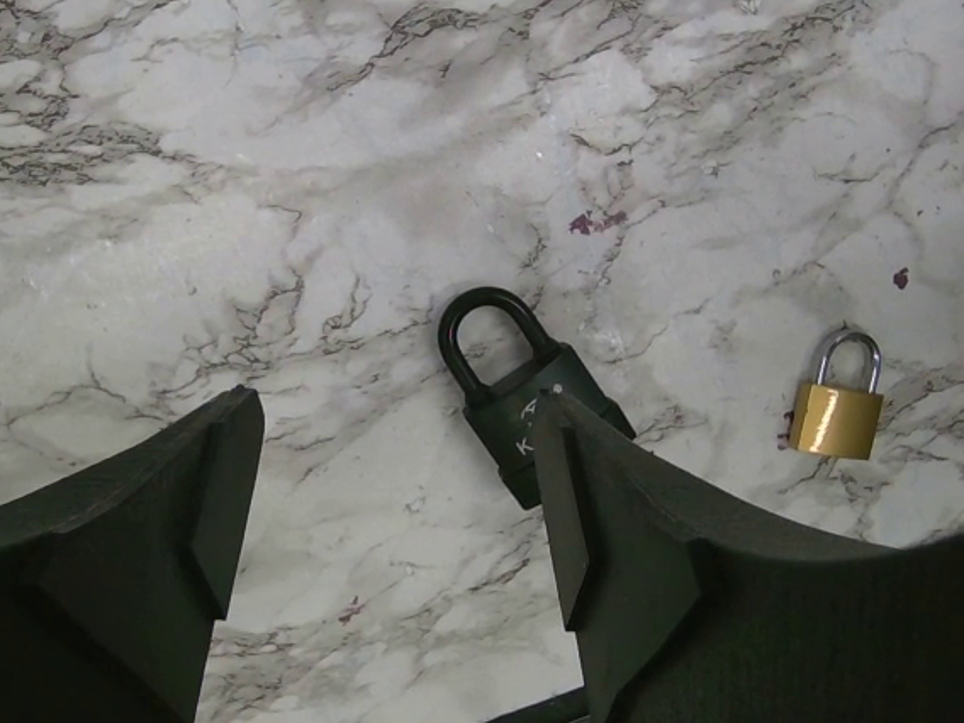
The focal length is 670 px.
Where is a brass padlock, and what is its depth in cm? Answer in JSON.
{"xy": [834, 425], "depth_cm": 29.2}
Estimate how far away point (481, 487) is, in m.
0.295
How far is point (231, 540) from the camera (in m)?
0.130
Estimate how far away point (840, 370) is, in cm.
30.2
